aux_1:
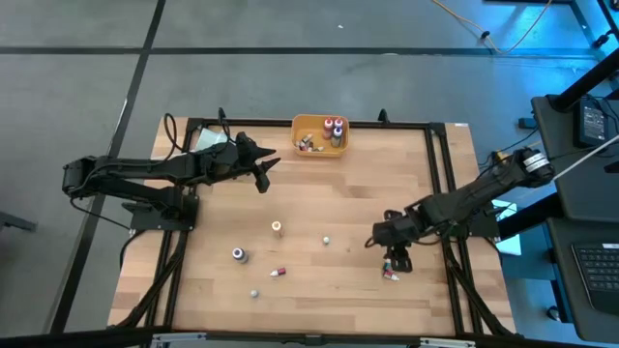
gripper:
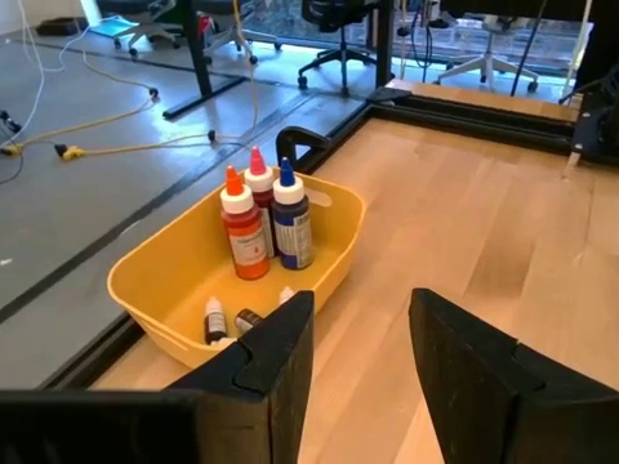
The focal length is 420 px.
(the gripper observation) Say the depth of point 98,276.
about 1717 mm
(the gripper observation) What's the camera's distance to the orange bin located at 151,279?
about 371 mm
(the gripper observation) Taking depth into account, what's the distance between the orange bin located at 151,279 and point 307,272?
about 147 mm
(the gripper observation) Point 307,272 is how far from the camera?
about 426 mm
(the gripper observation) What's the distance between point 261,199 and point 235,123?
about 2462 mm
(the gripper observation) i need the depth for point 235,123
about 2729 mm
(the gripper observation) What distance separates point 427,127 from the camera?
about 647 mm
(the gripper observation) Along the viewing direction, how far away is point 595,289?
about 381 mm
